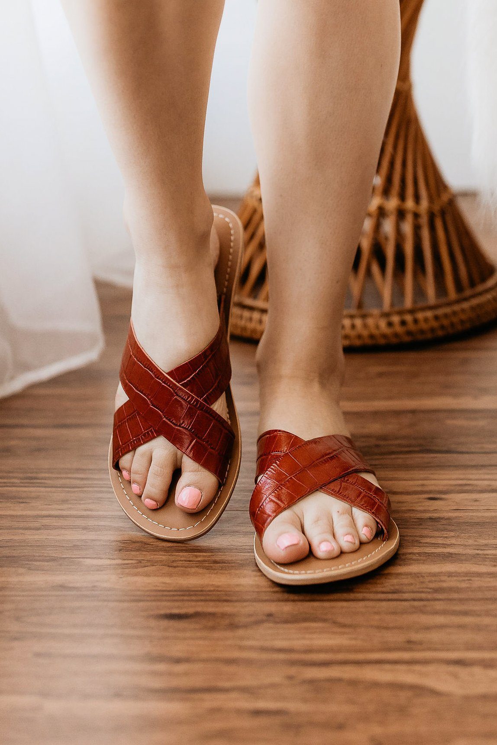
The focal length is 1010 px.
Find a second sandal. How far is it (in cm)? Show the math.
Pixel: (308, 476)
Edge pixels: (272, 429), (360, 573)
Apparent size = sqrt((360 - 272)**2 + (573 - 429)**2) = 169 px
True size ~ 11.4 cm
Distance = focal length * true size / apparent size = 1010 * 11.4 / 169 = 68.1 cm
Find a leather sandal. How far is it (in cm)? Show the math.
Pixel: (182, 409)
Edge pixels: (158, 537), (225, 209)
Apparent size = sqrt((225 - 158)**2 + (537 - 209)**2) = 335 px
True size ~ 23.2 cm
Distance = focal length * true size / apparent size = 1010 * 23.2 / 335 = 69.9 cm
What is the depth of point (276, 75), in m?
0.706
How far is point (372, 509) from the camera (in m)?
0.671
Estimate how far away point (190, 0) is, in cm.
62.2
